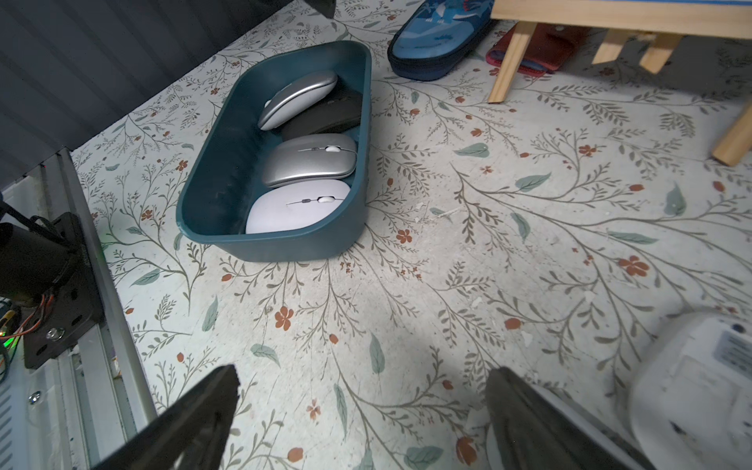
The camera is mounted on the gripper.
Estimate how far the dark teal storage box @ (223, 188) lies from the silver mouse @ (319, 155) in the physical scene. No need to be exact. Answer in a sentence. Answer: That's roughly 0.10 metres.
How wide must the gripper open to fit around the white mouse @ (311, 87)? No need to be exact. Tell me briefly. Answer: Something like 0.03 metres.
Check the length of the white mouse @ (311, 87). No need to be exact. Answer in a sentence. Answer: It's 0.10 metres long.
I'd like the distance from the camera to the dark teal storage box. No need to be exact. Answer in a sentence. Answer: Its depth is about 0.27 metres.
